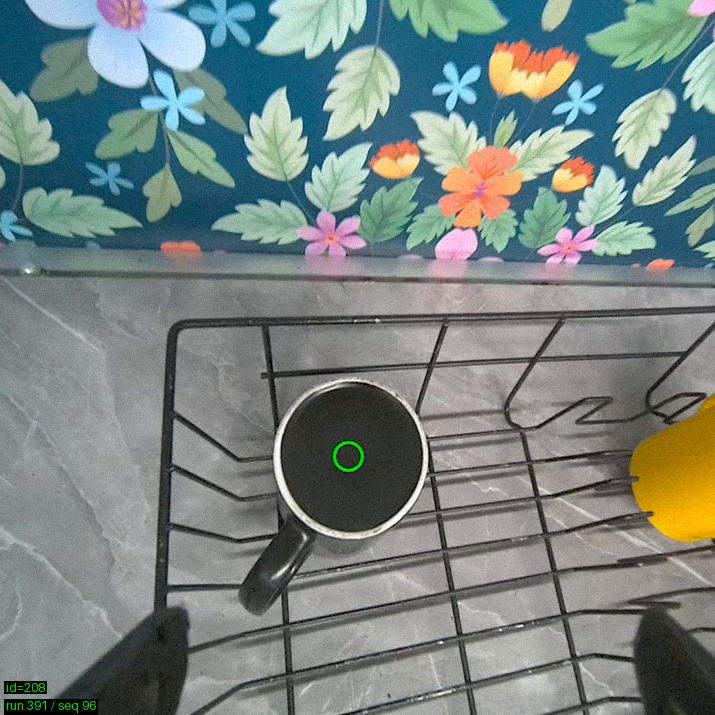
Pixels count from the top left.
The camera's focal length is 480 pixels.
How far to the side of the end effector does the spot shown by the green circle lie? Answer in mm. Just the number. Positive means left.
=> +31
